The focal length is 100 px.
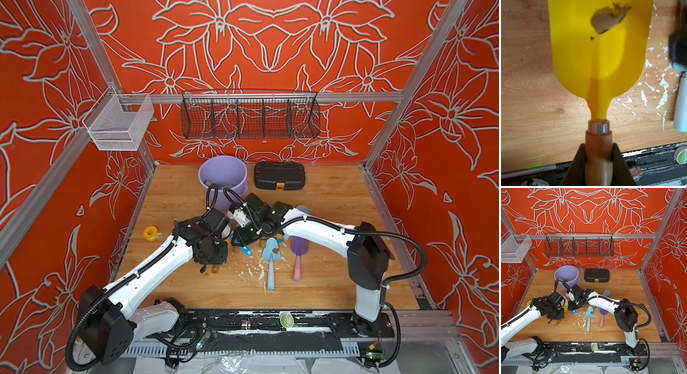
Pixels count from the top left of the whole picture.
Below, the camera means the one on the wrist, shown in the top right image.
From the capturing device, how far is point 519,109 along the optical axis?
0.188m

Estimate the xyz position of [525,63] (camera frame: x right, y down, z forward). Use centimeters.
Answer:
(-10.8, -4.4, 16.8)

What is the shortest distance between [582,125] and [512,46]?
170 mm

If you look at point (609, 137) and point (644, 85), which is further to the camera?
point (644, 85)

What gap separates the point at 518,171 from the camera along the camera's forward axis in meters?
0.227

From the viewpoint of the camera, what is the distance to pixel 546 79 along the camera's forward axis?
179 mm

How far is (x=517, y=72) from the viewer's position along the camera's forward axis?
0.559ft

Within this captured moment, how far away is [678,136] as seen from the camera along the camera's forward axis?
9.93 inches

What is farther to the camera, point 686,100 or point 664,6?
point 686,100

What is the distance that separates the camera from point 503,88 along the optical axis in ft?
0.575

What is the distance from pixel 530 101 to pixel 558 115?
53mm

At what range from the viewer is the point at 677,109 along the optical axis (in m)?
0.210

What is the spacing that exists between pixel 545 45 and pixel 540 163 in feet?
0.730

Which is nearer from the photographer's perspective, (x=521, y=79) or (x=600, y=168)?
(x=600, y=168)

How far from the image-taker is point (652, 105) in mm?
218

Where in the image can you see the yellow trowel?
(597, 56)

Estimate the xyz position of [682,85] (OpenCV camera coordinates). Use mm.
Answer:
(175, -14, 199)

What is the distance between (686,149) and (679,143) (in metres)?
0.019
